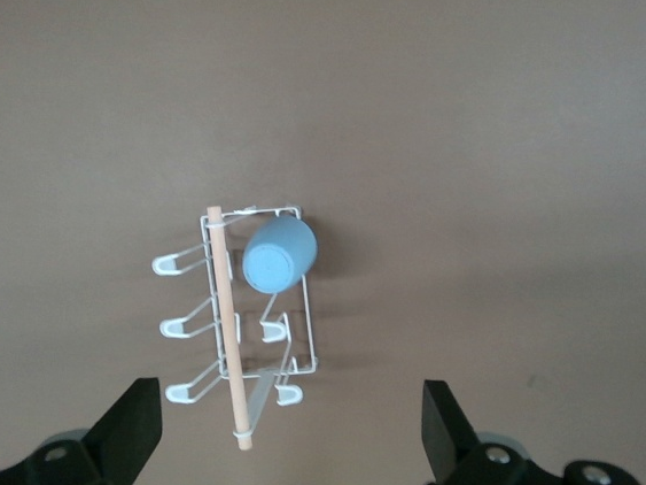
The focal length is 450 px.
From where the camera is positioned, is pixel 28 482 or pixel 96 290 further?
pixel 96 290

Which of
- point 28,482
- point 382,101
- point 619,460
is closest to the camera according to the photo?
point 28,482

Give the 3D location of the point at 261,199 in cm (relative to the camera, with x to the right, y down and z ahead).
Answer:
(-8.4, -5.8, 60.1)

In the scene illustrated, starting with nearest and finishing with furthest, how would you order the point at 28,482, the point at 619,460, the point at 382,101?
the point at 28,482, the point at 382,101, the point at 619,460

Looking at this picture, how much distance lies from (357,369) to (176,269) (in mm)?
298

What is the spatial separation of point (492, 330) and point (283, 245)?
1.099ft

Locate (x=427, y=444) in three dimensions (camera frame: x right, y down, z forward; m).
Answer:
(0.034, 0.066, 0.145)

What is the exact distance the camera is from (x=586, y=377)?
2.001ft

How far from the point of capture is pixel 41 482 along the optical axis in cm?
9.5

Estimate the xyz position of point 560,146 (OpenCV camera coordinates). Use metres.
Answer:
(0.309, -0.125, 0.576)

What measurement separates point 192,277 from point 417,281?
12.19 inches

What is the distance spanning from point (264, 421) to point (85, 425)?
0.267 m

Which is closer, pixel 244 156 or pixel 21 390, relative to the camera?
pixel 244 156

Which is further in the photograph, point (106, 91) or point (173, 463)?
point (173, 463)

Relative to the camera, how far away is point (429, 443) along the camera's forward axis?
0.139m

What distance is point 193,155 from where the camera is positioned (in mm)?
598

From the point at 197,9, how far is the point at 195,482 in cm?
66.3

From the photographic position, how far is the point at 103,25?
583mm

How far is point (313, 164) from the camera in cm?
59.2

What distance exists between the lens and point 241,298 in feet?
2.023

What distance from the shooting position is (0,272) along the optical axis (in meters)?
0.628

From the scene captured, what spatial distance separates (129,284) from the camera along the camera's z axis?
62.3 centimetres

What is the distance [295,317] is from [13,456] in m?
0.481
